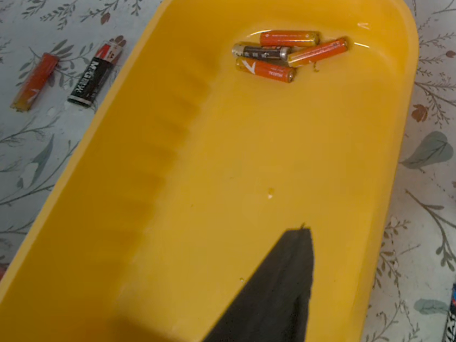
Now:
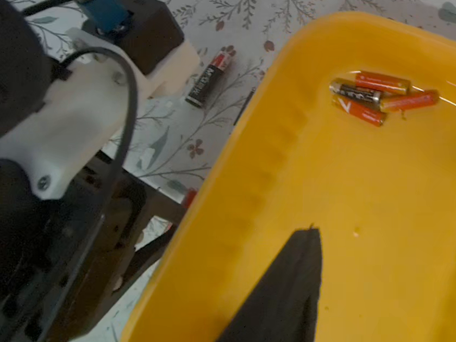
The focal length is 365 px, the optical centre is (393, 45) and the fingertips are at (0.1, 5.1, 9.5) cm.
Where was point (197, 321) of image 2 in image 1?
[87, 323]
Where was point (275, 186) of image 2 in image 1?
[177, 163]
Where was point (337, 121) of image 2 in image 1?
[244, 85]
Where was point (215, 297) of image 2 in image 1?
[111, 293]
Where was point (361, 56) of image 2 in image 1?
[261, 13]
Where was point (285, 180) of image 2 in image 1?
[188, 155]
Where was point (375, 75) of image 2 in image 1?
[281, 32]
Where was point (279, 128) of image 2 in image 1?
[174, 99]
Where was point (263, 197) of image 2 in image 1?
[164, 176]
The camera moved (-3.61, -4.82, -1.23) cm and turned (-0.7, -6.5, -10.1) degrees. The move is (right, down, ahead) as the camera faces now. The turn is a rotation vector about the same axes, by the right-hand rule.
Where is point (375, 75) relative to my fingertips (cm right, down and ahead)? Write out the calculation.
Same point in image 1: (281, 32)
Lens distortion: small
With the camera's turn undone = (281, 32) rotated by (0.7, 6.5, 10.1) degrees = (329, 13)
Parallax in y = 13 - 75 = -62 px
Pixels from centre = 13 - 45 = -32 px
Depth = (focal length * move down - pixels from centre * move ahead) / parallax = (365 * (-4.82) - (-32) * (-1.23)) / (-62) = (-1759.3 - 39.36) / (-62) = -1798.66 / (-62) = 29.0 cm
Right of the camera = (x - centre x) * depth / focal length = (375 - 393) * 29.0 / 365 = -1.4 cm
Down from the camera = (y - centre y) * depth / focal length = (75 - 45) * 29.0 / 365 = 2.4 cm
Offset = (right, down, depth) - fingertips = (-1.4, 2.4, 29.0) - (0.1, 5.1, 9.5) = (-1.5, -2.7, 19.5) cm
Between the fingers? no
